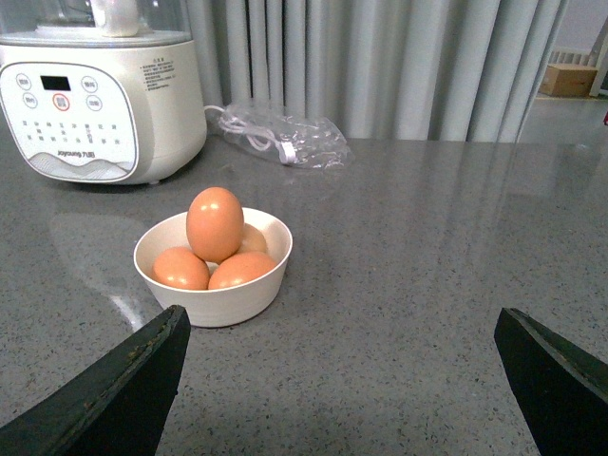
distance camera to the round white bowl at (214, 299) - 25 centimetres
far object the spot at pixel (10, 359) vs the spot at pixel (449, 243) - the spot at pixel (449, 243)
the round white bowl at (214, 299) to the spot at pixel (449, 243) dist - 25 centimetres
